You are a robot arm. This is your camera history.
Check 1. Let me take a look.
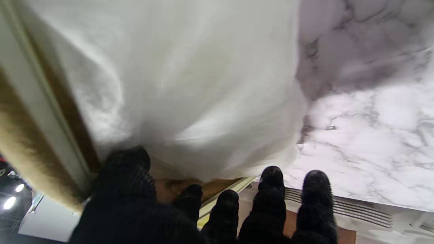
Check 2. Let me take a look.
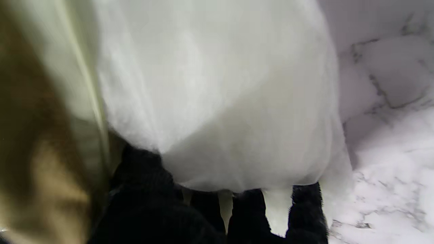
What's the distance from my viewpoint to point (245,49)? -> roughly 8.6 centimeters
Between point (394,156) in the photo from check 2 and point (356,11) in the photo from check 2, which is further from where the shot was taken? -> point (394,156) in the photo from check 2
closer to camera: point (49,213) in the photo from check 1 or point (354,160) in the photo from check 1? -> point (354,160) in the photo from check 1
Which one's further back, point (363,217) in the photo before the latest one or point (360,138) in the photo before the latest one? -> point (363,217) in the photo before the latest one
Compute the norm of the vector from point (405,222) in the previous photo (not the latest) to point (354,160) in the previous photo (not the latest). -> roughly 25.0 centimeters
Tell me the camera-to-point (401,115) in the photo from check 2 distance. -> roughly 10.5 centimeters
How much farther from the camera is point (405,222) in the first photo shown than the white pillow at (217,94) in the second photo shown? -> 26.3 centimeters
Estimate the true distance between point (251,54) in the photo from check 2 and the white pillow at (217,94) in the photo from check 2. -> roughly 2.5 centimeters
